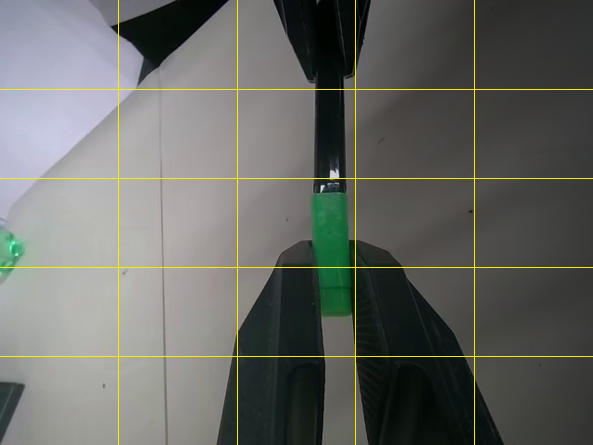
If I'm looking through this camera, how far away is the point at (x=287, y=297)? 7cm
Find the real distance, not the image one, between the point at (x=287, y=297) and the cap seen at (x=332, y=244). 3cm
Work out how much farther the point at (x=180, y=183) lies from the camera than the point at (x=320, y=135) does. 25cm
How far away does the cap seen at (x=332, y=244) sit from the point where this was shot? 9cm
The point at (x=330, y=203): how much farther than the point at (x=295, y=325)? 3cm
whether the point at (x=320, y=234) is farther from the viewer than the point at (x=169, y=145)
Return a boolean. False
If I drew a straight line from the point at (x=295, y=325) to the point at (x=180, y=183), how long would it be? 32cm
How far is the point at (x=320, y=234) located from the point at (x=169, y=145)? 36cm
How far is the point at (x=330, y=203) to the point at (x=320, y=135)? 2cm
